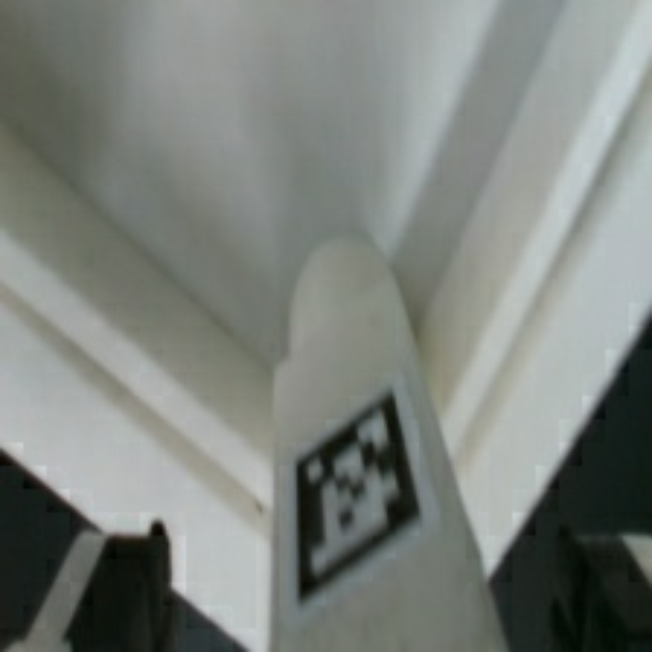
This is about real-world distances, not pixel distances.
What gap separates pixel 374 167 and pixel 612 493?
11.3 cm

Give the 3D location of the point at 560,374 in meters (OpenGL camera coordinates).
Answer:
(0.057, -0.007, -0.115)

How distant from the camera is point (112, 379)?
10.7cm

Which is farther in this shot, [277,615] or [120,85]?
[120,85]

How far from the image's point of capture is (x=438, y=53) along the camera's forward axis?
119 mm

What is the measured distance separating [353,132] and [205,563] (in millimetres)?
74

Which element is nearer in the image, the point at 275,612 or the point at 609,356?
the point at 275,612

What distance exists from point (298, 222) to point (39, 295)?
6.1 centimetres

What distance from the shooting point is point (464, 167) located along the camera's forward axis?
0.126 metres

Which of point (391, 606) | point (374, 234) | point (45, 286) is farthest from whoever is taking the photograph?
point (374, 234)

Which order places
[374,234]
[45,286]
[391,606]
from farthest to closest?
[374,234] > [45,286] > [391,606]

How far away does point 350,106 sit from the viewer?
12.0 cm

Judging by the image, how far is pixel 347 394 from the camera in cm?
8.9

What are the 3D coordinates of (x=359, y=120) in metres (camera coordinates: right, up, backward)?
(0.008, 0.030, -0.121)

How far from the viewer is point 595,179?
107mm

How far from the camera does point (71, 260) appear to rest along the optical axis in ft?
0.348

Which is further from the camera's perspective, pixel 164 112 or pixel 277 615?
pixel 164 112

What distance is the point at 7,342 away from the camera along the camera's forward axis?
101 millimetres

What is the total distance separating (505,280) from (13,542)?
15.4 centimetres

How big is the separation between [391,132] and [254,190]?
0.037 metres

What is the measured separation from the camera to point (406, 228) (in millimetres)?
129

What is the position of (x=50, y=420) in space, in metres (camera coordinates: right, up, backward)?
(-0.064, -0.013, -0.105)

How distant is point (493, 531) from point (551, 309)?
3.7cm
